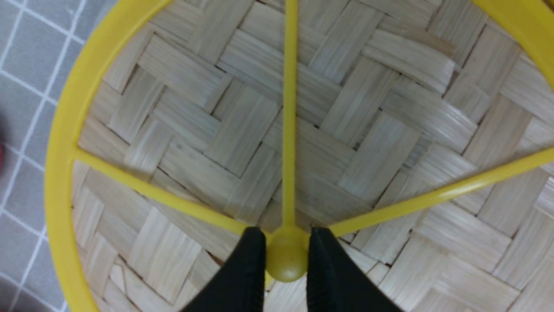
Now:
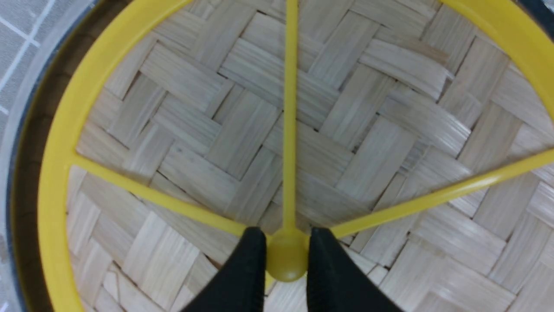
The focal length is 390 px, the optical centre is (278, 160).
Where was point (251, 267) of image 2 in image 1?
on the gripper
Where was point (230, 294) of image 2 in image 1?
on the gripper
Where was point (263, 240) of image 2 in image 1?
on the gripper
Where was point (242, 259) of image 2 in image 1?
on the gripper
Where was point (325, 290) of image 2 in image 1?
on the gripper
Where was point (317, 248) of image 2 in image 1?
on the gripper
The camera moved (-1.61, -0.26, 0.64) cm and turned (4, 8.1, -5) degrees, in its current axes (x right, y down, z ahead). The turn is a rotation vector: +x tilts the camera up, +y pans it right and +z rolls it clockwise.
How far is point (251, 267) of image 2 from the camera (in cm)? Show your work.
Same point in image 1: it moves with the camera, so can't triangulate
Depth by eye: about 9.1 cm
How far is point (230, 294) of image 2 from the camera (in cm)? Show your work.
Same point in image 1: it moves with the camera, so can't triangulate
Depth by eye: about 7.9 cm
